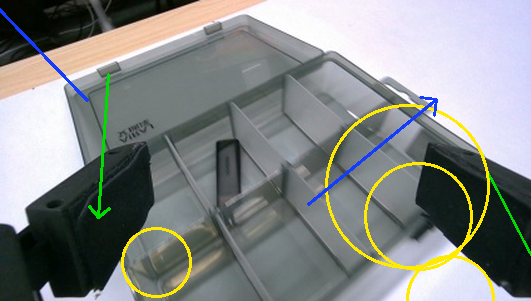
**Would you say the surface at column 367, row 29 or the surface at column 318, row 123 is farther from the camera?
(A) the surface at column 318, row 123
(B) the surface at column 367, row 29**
(B)

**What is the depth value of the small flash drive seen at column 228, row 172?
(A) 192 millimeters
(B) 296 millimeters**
(A)

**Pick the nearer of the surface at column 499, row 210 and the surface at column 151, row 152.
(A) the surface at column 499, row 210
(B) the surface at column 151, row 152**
(A)

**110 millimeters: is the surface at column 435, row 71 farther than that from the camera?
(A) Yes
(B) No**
(A)

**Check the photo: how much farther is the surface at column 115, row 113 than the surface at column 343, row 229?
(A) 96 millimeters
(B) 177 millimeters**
(A)

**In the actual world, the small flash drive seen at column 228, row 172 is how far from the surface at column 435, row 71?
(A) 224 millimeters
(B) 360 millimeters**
(A)

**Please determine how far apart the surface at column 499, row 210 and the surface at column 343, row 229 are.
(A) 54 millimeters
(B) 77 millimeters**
(B)

